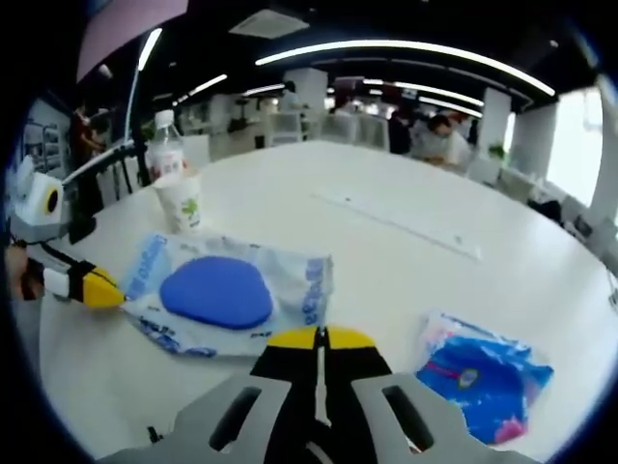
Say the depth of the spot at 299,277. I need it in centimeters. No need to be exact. 18 cm.
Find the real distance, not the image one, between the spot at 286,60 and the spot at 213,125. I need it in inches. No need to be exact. Somewhere around 105 in.
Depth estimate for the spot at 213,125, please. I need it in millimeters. It's about 4554 mm away.
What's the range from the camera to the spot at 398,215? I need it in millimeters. The depth is 315 mm.
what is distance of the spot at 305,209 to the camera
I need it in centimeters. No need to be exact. Its depth is about 32 cm.
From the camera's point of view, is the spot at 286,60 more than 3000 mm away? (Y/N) Y
